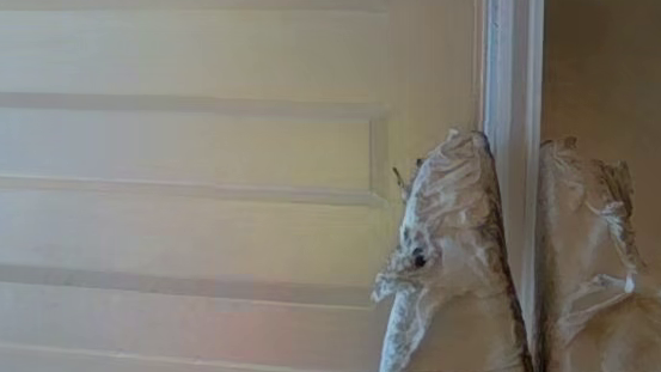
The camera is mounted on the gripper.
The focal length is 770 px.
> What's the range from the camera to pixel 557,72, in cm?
The camera is 34.0 cm from pixel 557,72.
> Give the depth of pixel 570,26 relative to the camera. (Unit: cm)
The depth is 33.4 cm.
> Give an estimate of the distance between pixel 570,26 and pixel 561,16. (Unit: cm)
Looks like 0.6 cm.
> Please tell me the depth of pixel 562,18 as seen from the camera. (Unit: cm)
The camera is 33.5 cm from pixel 562,18.
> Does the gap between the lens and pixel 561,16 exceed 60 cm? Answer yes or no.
No
